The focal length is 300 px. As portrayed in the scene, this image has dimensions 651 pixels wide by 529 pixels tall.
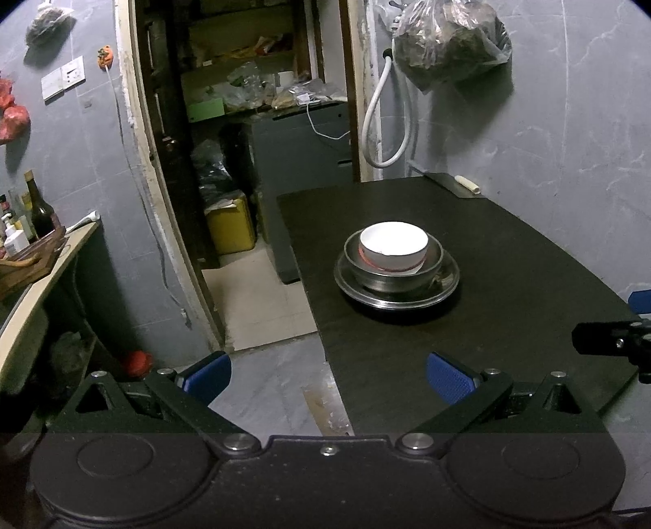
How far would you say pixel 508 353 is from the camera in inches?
11.80

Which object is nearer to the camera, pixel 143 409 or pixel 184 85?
pixel 143 409

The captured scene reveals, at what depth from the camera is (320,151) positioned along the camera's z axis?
1275 mm

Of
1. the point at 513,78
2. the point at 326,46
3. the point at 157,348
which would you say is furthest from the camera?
the point at 326,46

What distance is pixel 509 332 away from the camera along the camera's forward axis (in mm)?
324

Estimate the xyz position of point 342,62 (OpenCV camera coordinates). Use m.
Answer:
(0.059, -1.063, 1.217)

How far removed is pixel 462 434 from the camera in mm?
57

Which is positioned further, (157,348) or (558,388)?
(157,348)

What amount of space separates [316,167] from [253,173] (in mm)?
334

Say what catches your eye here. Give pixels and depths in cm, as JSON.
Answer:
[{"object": "black table", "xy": [508, 265], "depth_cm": 43.3}, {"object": "white bowl", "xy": [394, 246], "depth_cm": 35.4}, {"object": "steel bowl", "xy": [390, 274], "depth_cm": 34.8}, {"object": "full plastic bag", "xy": [447, 41], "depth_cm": 42.2}, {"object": "steel plate", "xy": [444, 285], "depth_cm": 36.7}, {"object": "doorway", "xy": [260, 162], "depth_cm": 124.0}]

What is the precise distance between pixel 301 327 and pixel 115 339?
86.1 cm

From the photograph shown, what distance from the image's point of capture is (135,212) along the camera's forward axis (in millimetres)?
826

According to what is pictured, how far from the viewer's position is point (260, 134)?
1.16m

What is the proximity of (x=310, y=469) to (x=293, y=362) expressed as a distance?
1.25 m

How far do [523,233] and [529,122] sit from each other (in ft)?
0.76

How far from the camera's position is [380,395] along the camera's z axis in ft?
0.92

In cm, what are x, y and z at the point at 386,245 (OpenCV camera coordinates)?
(6.7, -3.9, 35.6)

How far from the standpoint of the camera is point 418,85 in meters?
0.59
